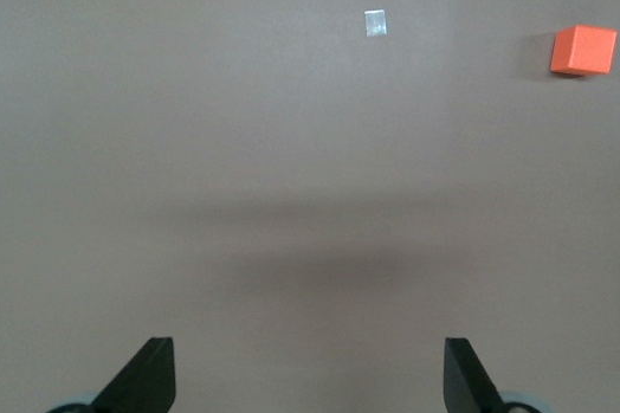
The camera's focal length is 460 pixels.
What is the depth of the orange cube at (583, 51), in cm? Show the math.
Actual span ≈ 5.5 cm
Endpoints: (580, 74), (587, 25)
Span in the image = √((587 - 580)² + (74 - 25)²) = 49 px
Depth = focal length × actual span / span in the image = 460 × 5.5 / 49 = 51.6 cm
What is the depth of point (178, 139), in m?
0.576
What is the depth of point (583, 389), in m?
0.644
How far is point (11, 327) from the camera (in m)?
0.612
